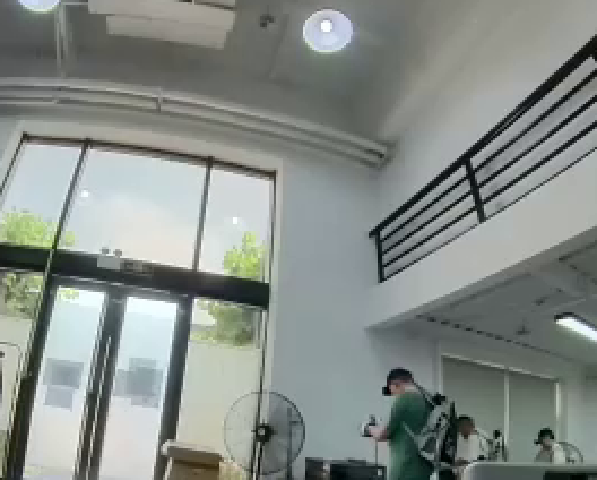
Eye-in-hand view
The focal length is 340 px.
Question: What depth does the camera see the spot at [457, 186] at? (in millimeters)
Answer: 3666mm

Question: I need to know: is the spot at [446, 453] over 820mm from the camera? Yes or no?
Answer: yes

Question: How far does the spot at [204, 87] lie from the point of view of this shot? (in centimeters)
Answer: 452.6cm

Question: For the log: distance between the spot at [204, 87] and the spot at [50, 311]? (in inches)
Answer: 136.1in

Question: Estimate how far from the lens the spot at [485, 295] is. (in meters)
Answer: 3.710m

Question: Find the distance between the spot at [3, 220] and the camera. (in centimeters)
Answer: 316.2cm

